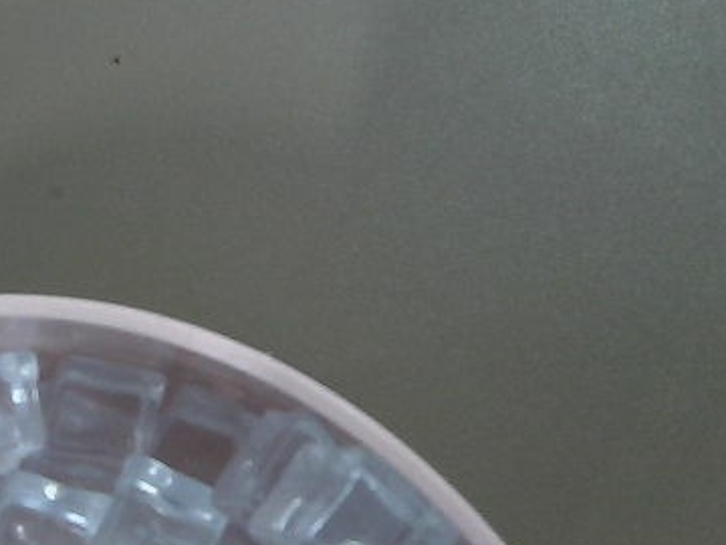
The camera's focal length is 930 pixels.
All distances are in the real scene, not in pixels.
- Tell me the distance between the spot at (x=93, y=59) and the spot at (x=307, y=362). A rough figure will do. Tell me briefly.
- 101 mm
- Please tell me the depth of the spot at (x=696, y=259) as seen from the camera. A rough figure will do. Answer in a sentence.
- It's 235 mm away.
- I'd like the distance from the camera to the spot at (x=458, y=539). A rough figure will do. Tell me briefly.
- Roughly 161 mm.
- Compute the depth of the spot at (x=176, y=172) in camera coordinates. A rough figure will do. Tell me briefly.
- Somewhere near 245 mm.
